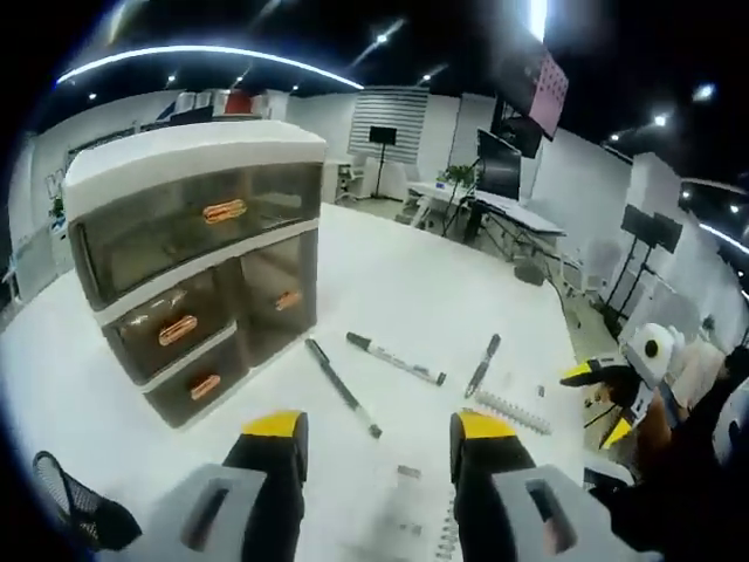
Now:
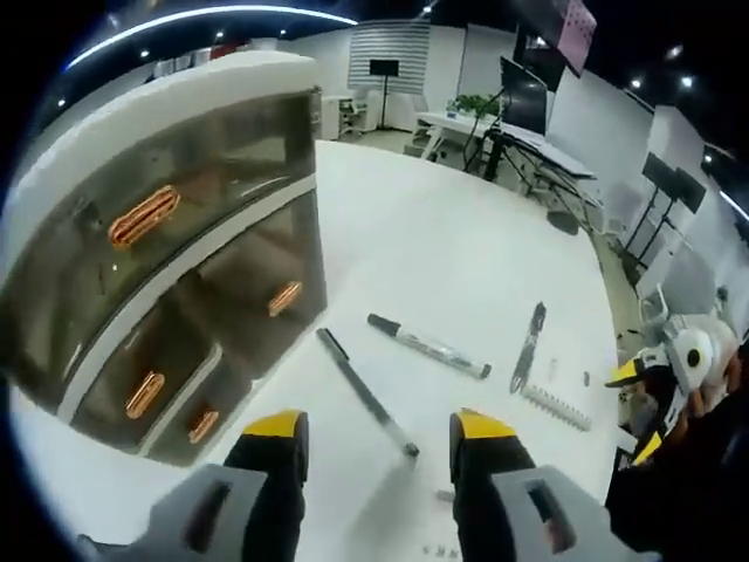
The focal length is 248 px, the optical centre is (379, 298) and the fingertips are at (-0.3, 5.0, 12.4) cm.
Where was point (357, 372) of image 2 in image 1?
[335, 372]
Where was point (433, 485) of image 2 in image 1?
[395, 460]
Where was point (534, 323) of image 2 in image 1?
[489, 348]
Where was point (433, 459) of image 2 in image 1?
[395, 439]
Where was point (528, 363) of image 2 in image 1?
[481, 376]
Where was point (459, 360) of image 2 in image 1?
[418, 368]
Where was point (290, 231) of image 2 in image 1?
[294, 257]
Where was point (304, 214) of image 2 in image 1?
[307, 248]
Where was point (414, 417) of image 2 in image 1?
[380, 406]
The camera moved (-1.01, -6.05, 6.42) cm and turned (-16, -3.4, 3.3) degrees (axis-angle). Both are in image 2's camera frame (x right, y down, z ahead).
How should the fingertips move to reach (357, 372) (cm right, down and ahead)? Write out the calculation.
In image 1: (335, 372)
Lens distortion: small
Without the rotation = (335, 372) rotated by (16, 3.4, -3.3) degrees = (354, 302)
Parallax in y = 302 - 372 = -70 px
Pixels from centre = 302 - 298 = 4 px
Depth = (focal length × move down - pixels from centre × move ahead) / parallax = (248 × (-6.05) - 4 × 6.42) / (-70) = (-1500.4 - 25.68) / (-70) = -1526.08 / (-70) = 21.8 cm
Right of the camera ≈ -2.0 cm
Down from the camera ≈ 6.8 cm
From the fingertips = (right, down, depth) - fingertips = (-2.0, 6.8, 21.8) - (-0.3, 5.0, 12.4) = (-1.7, 1.8, 9.4) cm
Is that point where the fingertips would close? no
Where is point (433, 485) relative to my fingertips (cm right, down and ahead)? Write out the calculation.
In image 1: (395, 460)
Lens distortion: too large to triangulate
Estimated depth ≈ 14.6 cm
Right of the camera ≈ 4.2 cm
Down from the camera ≈ 14.3 cm
From the fingertips = (right, down, depth) - fingertips = (4.2, 14.3, 14.6) - (-0.3, 5.0, 12.4) = (4.5, 9.3, 2.2) cm
Is that point where the fingertips would close? no
